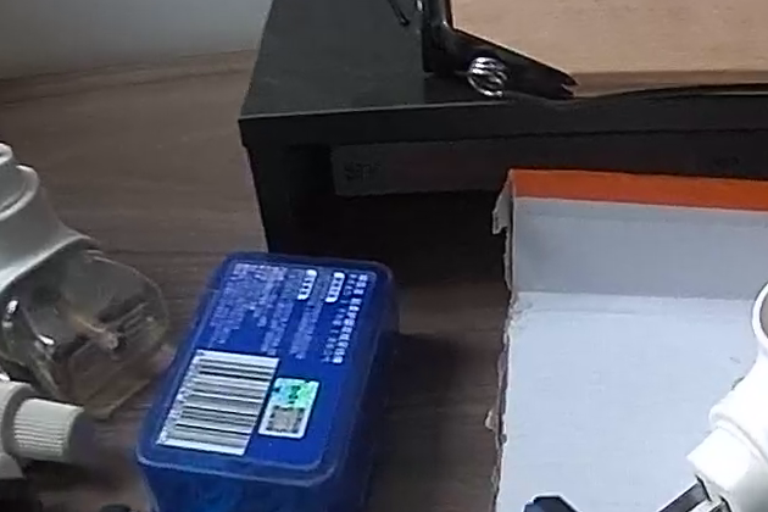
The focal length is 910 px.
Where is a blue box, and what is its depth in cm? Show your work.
Position in the image: (255, 450)
Edge pixels: (164, 382), (378, 415)
Size in pixels = sqrt((378 - 164)**2 + (415 - 382)**2) = 217 px
Real size ~ 6.2 cm
Distance = focal length * real size / size in pixels = 910 * 6.2 / 217 = 26.0 cm
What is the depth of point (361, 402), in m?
0.251
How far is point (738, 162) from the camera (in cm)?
28.3
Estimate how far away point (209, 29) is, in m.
0.496
